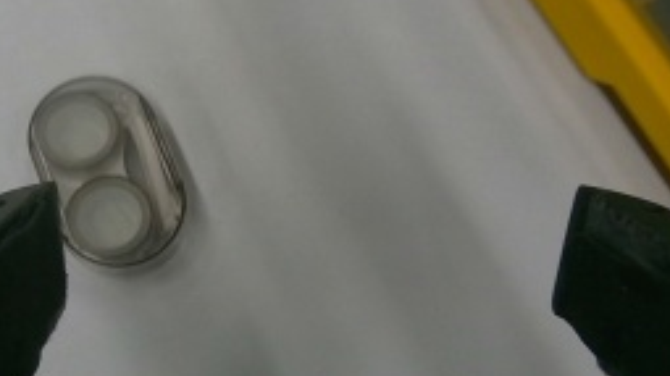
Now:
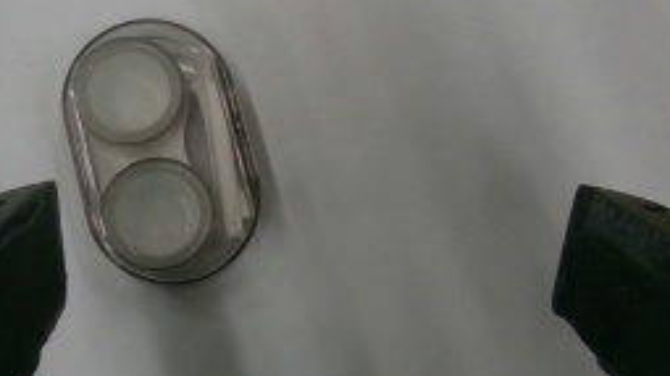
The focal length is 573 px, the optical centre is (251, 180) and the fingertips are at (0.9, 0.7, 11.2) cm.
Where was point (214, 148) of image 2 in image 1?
[146, 165]
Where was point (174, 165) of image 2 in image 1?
[118, 180]
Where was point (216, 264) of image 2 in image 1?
[155, 249]
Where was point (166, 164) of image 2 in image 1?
[112, 180]
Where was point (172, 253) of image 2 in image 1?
[121, 245]
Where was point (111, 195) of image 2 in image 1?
[72, 208]
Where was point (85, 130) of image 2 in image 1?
[47, 161]
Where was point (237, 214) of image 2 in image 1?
[170, 212]
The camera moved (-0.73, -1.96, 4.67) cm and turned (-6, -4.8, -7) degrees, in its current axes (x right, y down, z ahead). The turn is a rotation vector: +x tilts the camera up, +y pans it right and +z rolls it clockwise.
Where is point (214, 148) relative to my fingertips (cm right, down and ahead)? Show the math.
Match in image 1: (146, 165)
Lens distortion: small
Without the rotation = (146, 165) rotated by (6, 4.8, 7) degrees = (200, 95)
Disparity in y = 95 - 148 = -53 px
Pixels from centre = 95 - 180 = -85 px
Depth = (focal length × move down - pixels from centre × move ahead) / disparity = (573 × (-1.96) - (-85) × 4.67) / (-53) = (-1123.08 - (-396.95)) / (-53) = -726.13 / (-53) = 13.7 cm
Right of the camera = (x - centre x) × depth / focal length = (214 - 251) × 13.7 / 573 = -0.9 cm
Down from the camera = (y - centre y) × depth / focal length = (148 - 180) × 13.7 / 573 = -0.8 cm
Offset = (right, down, depth) - fingertips = (-0.9, -0.8, 13.7) - (0.9, 0.7, 11.2) = (-1.8, -1.5, 2.5) cm
Would closing now pinch that exact spot? no
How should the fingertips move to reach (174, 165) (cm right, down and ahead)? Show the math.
Match in image 1: (118, 180)
Lens distortion: small
Without the rotation = (118, 180) rotated by (6, 4.8, 7) degrees = (172, 107)
Disparity in y = 107 - 165 = -58 px
Pixels from centre = 107 - 180 = -73 px
Depth = (focal length × move down - pixels from centre × move ahead) / disparity = (573 × (-1.96) - (-73) × 4.67) / (-58) = (-1123.08 - (-340.91)) / (-58) = -782.17 / (-58) = 13.5 cm
Right of the camera = (x - centre x) × depth / focal length = (174 - 251) × 13.5 / 573 = -1.8 cm
Down from the camera = (y - centre y) × depth / focal length = (165 - 180) × 13.5 / 573 = -0.4 cm
Offset = (right, down, depth) - fingertips = (-1.8, -0.4, 13.5) - (0.9, 0.7, 11.2) = (-2.7, -1.1, 2.3) cm
Would closing now pinch that exact spot? no
